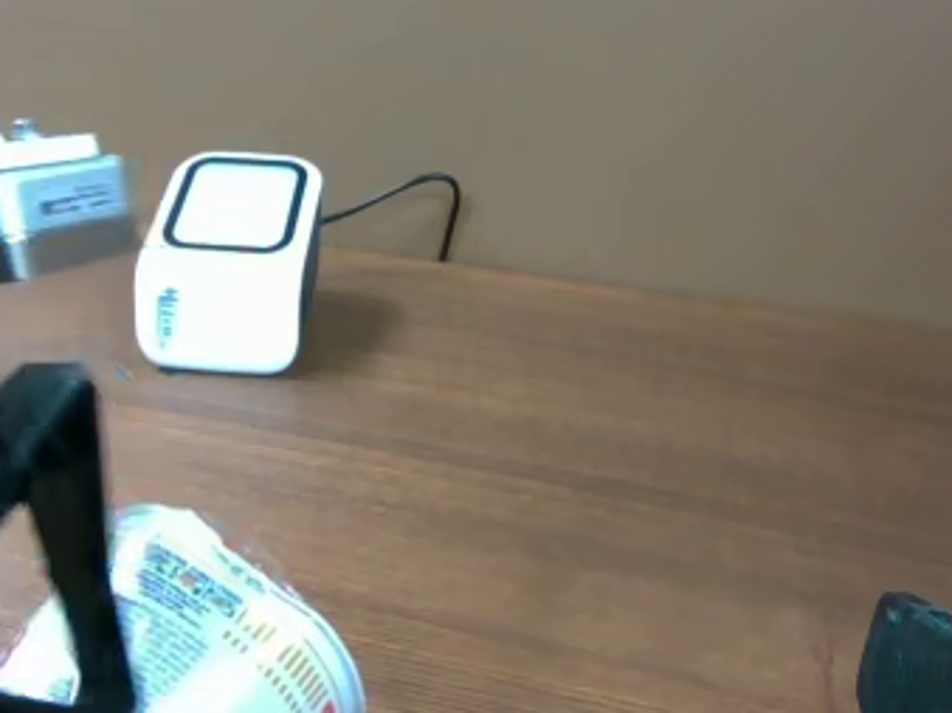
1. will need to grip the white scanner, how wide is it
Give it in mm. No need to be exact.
92
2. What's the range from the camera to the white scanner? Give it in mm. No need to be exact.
485
